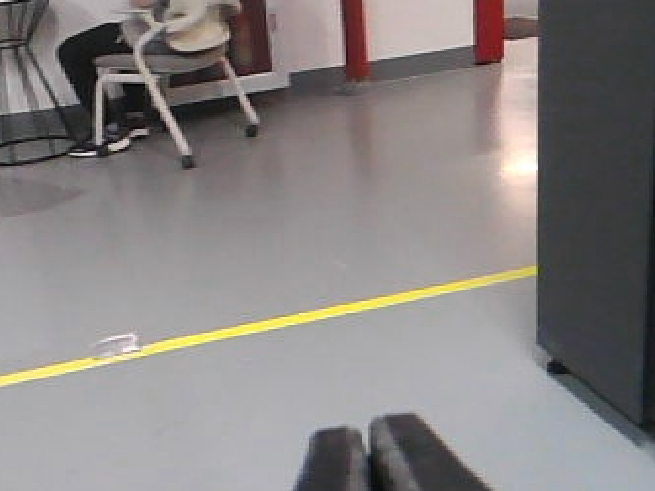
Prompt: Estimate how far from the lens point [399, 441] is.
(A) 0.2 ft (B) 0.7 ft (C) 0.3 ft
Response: C

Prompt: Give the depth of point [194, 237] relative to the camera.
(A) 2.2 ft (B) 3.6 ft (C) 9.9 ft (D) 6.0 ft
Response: C

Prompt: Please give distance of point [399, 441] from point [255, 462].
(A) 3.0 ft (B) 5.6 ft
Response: B

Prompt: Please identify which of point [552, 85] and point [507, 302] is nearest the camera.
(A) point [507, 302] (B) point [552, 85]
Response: B

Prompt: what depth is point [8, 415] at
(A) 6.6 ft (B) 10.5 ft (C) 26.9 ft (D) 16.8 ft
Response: A

